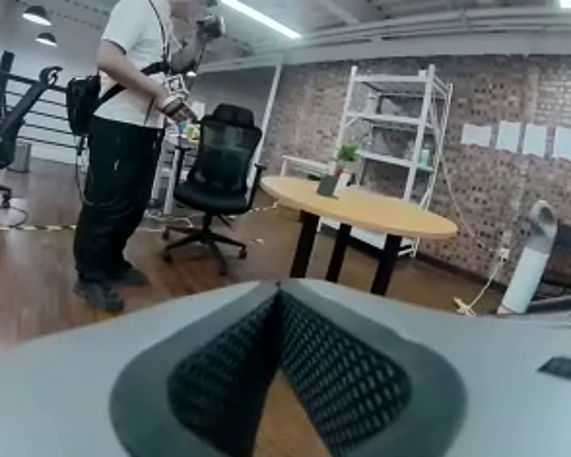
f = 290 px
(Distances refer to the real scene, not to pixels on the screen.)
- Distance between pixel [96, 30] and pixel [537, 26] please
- 805.9 cm.
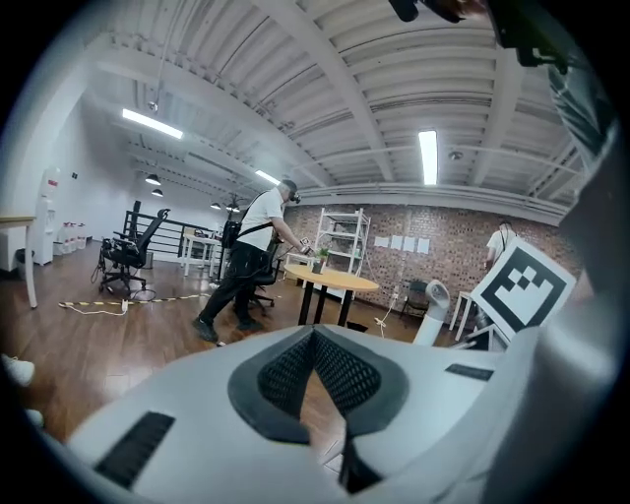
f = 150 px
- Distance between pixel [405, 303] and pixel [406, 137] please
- 336.4 cm.
